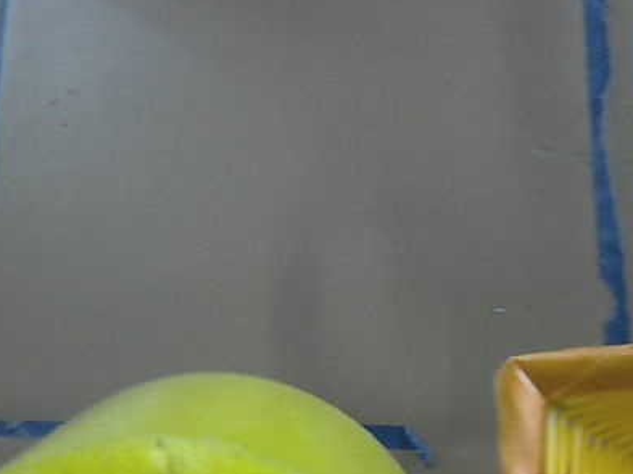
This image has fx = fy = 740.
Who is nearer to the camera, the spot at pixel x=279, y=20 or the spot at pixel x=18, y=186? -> spot at pixel x=279, y=20
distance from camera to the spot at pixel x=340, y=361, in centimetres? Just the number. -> 33.9
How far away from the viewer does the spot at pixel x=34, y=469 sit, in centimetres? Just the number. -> 10.7
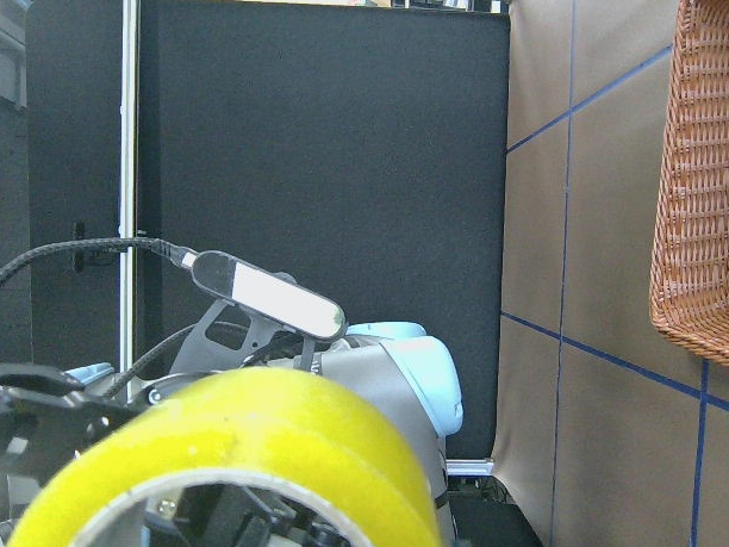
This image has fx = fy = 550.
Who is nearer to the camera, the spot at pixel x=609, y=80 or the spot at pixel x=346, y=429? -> spot at pixel x=346, y=429
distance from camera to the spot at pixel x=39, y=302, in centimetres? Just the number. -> 131.1
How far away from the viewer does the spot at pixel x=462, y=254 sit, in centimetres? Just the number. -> 136.5
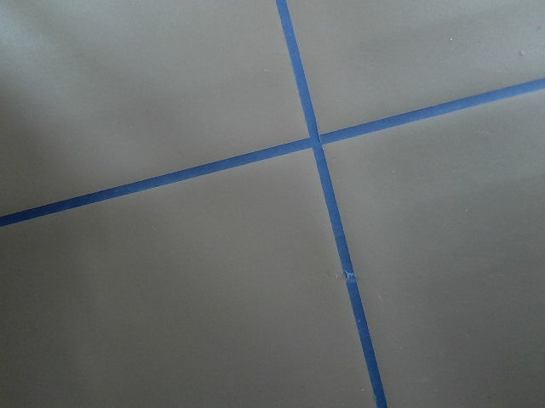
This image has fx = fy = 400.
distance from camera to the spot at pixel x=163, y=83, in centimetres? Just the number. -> 39.3
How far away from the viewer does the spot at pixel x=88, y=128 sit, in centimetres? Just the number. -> 39.7
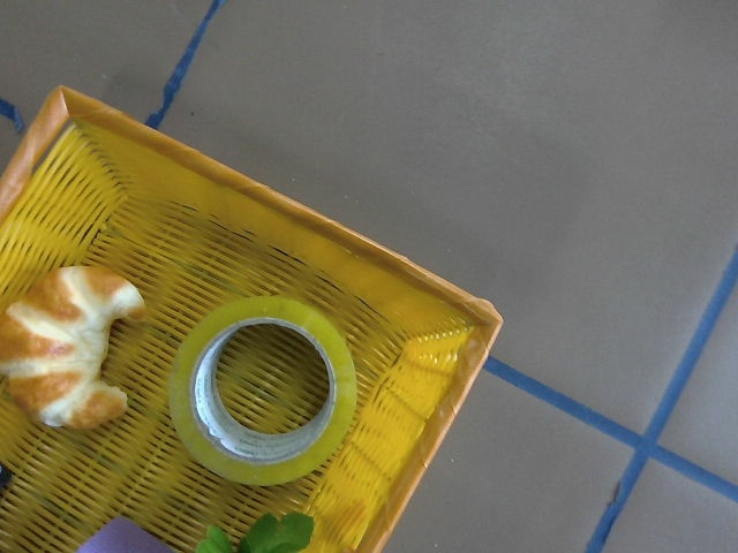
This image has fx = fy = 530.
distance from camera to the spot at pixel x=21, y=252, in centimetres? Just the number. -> 31.7
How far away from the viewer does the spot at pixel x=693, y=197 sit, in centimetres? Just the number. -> 37.0
